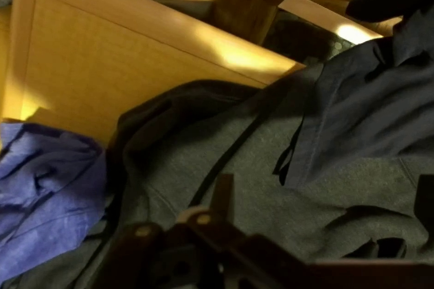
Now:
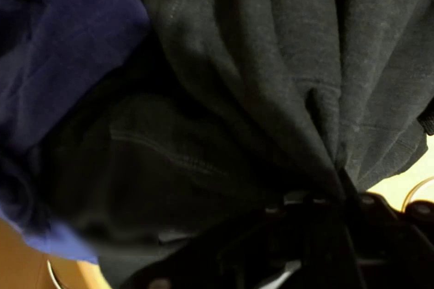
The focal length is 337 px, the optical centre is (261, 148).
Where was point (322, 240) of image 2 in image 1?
on the gripper
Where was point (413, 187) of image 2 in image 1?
out of view
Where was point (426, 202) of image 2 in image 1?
on the gripper
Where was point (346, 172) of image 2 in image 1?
on the gripper
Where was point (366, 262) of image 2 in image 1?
on the gripper
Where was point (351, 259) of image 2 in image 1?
on the gripper
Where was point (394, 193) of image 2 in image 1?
out of view
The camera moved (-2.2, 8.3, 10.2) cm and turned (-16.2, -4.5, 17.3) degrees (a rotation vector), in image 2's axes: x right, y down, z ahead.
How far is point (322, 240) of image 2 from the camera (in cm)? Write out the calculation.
In image 1: it moves with the camera, so can't triangulate
Depth ~ 9.6 cm
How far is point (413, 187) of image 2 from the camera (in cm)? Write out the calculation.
In image 1: out of view, so can't triangulate
Depth ~ 44.6 cm
